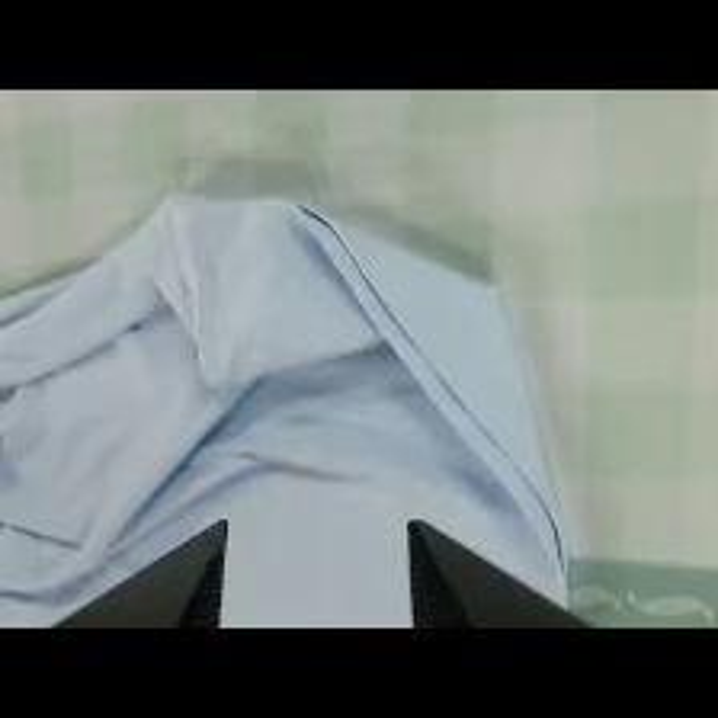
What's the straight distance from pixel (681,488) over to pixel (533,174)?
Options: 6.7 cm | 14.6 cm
14.6 cm
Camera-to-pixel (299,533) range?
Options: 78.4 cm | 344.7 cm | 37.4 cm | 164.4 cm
37.4 cm
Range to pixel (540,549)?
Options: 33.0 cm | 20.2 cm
33.0 cm
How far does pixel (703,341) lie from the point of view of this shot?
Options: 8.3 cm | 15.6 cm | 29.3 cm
29.3 cm
